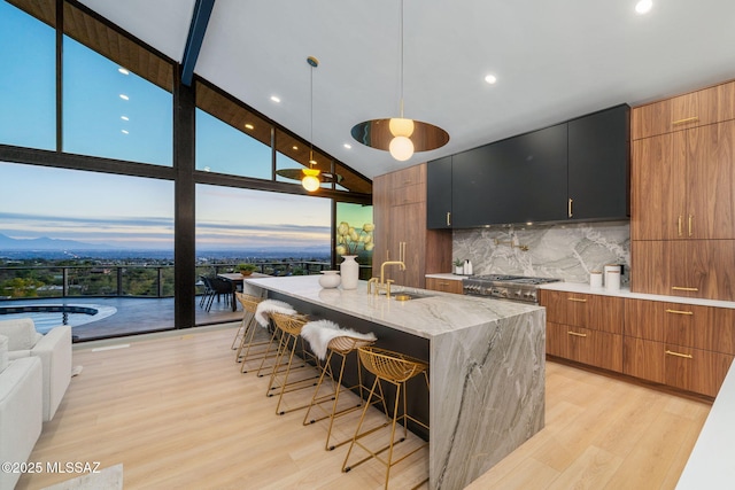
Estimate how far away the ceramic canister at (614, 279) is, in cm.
308.0
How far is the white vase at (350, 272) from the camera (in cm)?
291.2
